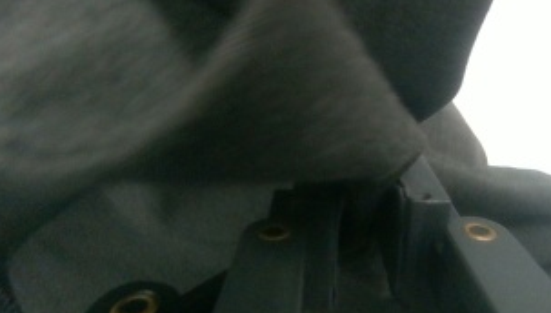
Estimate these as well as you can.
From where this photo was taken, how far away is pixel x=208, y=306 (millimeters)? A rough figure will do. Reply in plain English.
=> It's about 69 mm away.
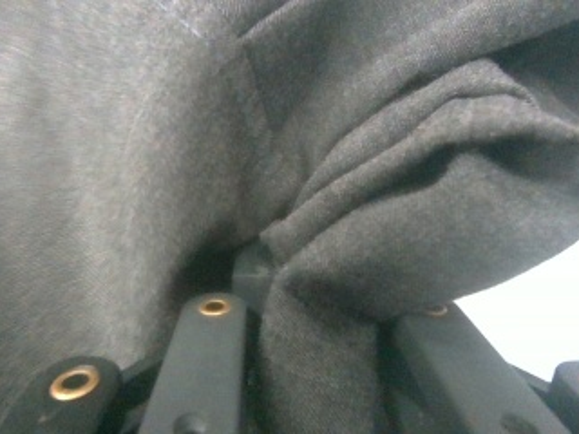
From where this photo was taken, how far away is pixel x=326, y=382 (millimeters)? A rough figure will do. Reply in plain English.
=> It's about 68 mm away.
